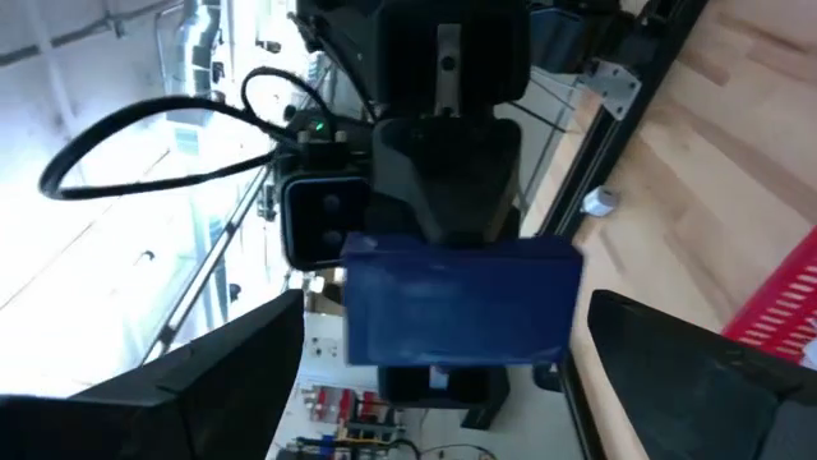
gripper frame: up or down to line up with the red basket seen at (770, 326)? Down.
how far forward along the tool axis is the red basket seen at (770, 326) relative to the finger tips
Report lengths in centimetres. 13.6 cm.
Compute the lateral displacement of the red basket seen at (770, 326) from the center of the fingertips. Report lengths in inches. Right: 8.8 in.
